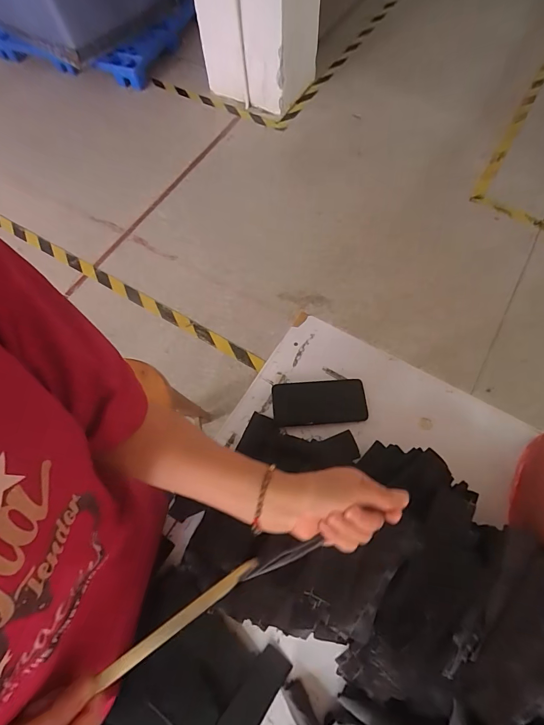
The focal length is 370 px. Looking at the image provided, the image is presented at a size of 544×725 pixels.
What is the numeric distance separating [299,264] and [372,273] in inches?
14.31

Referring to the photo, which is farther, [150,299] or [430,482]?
[150,299]

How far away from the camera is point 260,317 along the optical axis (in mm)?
1657

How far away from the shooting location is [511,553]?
438mm

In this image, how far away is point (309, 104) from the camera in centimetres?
224.3

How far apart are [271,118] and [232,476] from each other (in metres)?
2.398

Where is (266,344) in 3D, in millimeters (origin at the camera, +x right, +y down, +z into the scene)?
(-26, -80, 1615)

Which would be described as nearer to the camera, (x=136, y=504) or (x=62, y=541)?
(x=62, y=541)

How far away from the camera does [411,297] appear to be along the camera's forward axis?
1.677 metres

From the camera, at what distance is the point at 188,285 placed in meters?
1.708

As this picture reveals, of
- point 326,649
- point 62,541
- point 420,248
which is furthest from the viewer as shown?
point 420,248

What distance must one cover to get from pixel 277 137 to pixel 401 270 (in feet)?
3.598

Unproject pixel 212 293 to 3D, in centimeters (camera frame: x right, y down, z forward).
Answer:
(-27.3, -32.1, 169.0)

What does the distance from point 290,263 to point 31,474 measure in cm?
165.5

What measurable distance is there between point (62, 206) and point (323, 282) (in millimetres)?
1380

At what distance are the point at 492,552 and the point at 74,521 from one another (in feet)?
1.517

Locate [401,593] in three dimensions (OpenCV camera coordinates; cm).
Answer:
(16.0, 28.7, 45.3)

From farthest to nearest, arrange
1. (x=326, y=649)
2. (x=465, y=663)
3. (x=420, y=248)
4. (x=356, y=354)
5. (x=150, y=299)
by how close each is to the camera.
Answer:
(x=420, y=248)
(x=150, y=299)
(x=356, y=354)
(x=326, y=649)
(x=465, y=663)

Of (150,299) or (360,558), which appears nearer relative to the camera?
(360,558)

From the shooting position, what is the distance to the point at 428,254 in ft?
6.132

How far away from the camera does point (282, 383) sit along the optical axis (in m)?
0.669

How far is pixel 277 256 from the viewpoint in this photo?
70.61 inches

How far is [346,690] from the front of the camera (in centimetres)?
48.6
